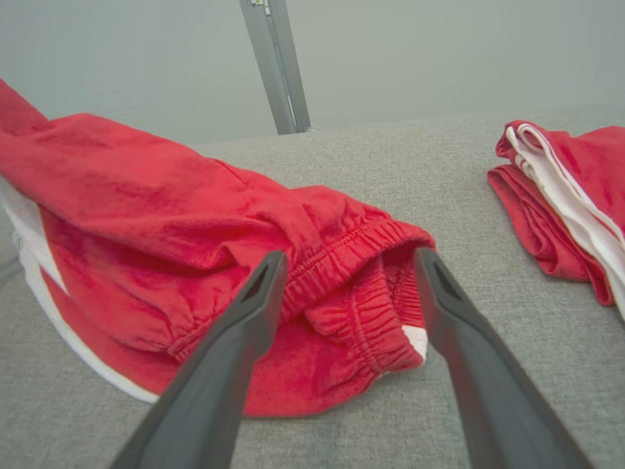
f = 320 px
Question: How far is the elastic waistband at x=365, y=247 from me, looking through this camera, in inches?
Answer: 5.5 inches

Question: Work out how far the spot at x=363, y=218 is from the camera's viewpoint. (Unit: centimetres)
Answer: 15.5 centimetres

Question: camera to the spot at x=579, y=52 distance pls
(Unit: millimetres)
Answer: 510 millimetres

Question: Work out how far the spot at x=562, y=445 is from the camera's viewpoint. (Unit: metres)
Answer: 0.048 metres

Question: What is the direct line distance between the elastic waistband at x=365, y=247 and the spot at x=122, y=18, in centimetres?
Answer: 68.8 centimetres

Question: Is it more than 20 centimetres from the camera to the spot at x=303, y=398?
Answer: No

